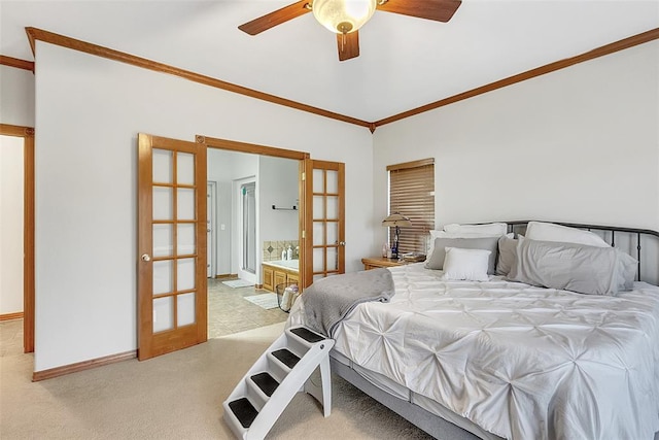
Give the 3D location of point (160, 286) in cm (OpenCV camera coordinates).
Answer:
(-166, 66, 308)

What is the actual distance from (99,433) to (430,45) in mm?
3684

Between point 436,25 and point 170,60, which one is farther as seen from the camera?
point 170,60

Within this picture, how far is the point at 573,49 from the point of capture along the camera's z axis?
9.05 ft

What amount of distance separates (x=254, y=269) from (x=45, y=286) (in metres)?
3.81

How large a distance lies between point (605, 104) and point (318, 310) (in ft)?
9.90

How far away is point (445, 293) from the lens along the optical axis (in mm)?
2299

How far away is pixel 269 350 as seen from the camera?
2.20 meters

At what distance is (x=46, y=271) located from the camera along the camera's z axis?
8.36 ft

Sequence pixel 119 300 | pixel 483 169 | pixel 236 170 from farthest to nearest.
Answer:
1. pixel 236 170
2. pixel 483 169
3. pixel 119 300

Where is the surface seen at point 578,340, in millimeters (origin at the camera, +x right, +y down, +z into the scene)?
(1058, 513, 1341)

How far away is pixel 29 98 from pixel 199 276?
2.34 metres

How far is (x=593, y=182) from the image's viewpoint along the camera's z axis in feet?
9.20

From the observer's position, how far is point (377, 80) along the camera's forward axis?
3420mm

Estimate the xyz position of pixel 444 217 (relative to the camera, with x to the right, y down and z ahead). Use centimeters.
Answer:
(146, -3, 400)

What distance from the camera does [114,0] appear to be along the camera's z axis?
2.17 m

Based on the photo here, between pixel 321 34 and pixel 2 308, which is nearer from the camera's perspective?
pixel 321 34

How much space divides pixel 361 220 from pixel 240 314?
87.9 inches

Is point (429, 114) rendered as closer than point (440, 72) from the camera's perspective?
No

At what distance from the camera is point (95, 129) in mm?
2760

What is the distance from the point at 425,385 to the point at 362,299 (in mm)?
651

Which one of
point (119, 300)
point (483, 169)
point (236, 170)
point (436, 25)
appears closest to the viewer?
point (436, 25)

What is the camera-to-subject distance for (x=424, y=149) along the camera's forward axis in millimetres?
4246
